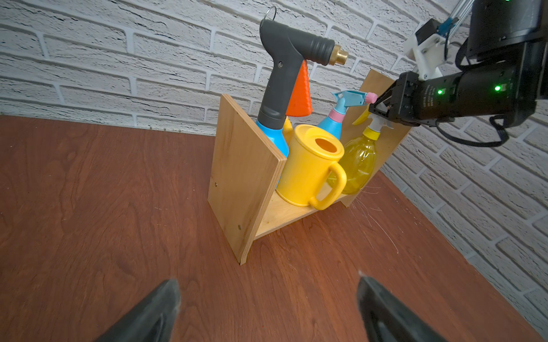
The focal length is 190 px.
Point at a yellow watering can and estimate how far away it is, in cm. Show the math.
Pixel: (316, 150)
Opposite edges: (308, 204), (318, 127)
Size in pixels = √((318 − 308)² + (204 − 127)²) = 78 px
Actual size ≈ 13.6 cm
Distance from the camera = focal length × actual size ÷ size in pixels = 190 × 13.6 ÷ 78 = 33.1 cm
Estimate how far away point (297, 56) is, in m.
0.23
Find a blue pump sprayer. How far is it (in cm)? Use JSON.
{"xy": [349, 97], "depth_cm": 35.8}
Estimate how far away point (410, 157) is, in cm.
76.1
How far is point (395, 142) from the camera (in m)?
0.42
